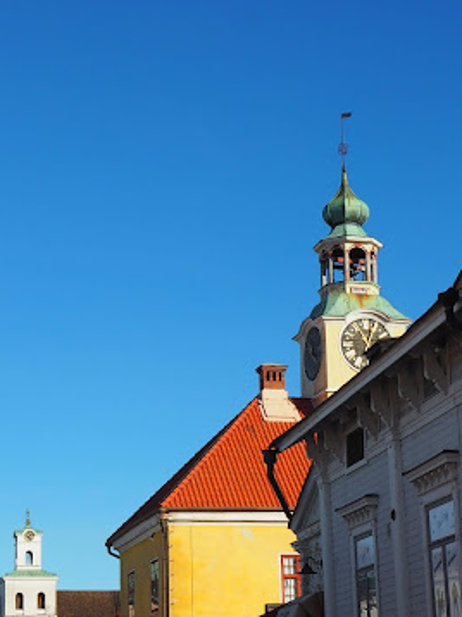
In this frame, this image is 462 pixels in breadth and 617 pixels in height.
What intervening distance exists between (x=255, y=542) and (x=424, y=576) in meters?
21.0

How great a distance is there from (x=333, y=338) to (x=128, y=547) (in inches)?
448

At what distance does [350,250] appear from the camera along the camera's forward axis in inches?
1992

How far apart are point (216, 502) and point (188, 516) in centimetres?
100

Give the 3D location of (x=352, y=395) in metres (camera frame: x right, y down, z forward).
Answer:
(1.94, 1.39, 20.25)

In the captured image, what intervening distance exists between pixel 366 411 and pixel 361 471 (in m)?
1.26

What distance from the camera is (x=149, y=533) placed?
1563 inches

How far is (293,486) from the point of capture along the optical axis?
4045 cm

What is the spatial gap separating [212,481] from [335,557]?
1703 cm

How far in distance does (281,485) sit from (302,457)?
2.20m

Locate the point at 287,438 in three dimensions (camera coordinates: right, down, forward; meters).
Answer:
(1.03, 2.39, 23.18)

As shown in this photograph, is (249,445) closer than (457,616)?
No

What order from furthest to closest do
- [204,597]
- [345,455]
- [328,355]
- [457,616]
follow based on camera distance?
[328,355] > [204,597] > [345,455] > [457,616]

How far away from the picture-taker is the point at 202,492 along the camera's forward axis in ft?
126

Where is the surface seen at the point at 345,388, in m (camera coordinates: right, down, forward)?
(1.84, 1.29, 20.31)

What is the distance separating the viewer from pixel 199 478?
39129mm

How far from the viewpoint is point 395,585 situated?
18.8 meters

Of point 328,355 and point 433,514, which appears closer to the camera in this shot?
point 433,514

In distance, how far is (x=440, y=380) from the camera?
17.3 meters

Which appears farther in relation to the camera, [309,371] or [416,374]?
[309,371]

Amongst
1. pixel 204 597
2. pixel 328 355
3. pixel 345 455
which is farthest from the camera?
pixel 328 355

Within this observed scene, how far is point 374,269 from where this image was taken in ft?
166

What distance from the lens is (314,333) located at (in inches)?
1945
